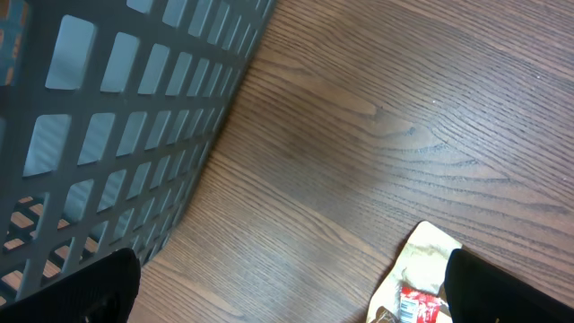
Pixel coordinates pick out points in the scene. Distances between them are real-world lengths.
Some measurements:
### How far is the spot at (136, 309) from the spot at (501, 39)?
51.9 centimetres or so.

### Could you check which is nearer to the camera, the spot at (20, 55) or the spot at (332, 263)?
The spot at (20, 55) is nearer.

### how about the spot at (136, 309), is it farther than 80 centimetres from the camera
no

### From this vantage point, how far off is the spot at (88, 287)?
7.2 centimetres from the camera.

